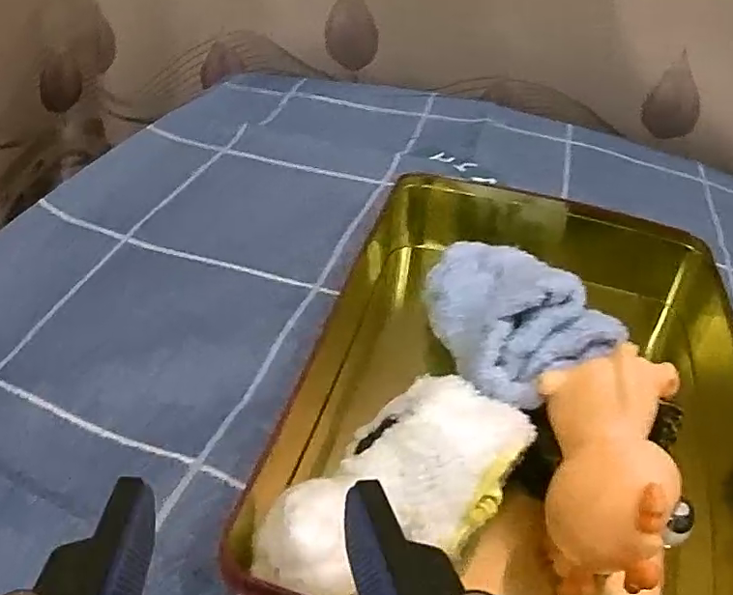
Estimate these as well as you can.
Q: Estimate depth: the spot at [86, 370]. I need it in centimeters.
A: Approximately 25.4cm.
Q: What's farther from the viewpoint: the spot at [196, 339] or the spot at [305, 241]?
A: The spot at [305, 241].
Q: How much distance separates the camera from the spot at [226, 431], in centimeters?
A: Approximately 23.3cm.
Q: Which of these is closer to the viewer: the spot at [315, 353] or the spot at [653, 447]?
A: The spot at [653, 447].
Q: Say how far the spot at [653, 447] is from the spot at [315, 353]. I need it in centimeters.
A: Approximately 12.0cm.
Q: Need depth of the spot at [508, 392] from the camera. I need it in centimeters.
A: Approximately 19.8cm.
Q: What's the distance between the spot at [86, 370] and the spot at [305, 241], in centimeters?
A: Approximately 14.7cm.
